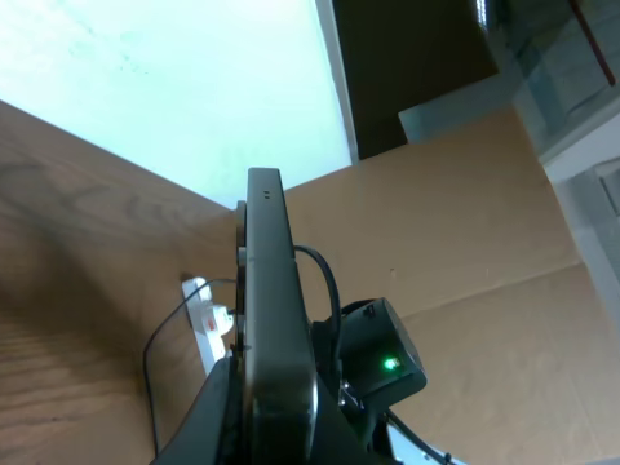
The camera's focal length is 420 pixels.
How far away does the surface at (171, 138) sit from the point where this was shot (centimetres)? 65.5 centimetres
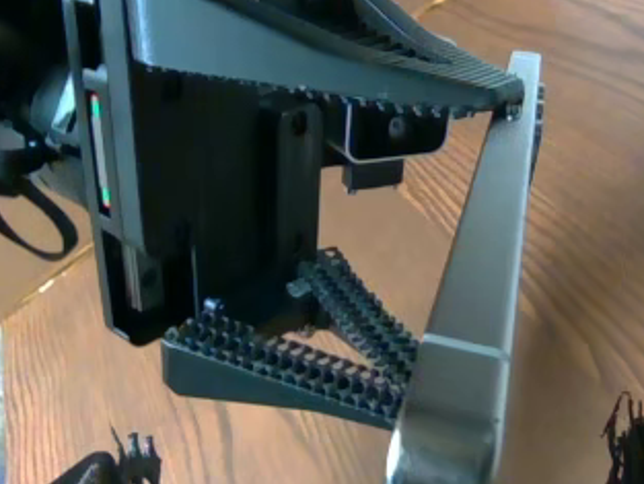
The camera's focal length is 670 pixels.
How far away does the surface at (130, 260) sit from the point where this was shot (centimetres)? 18.1 centimetres
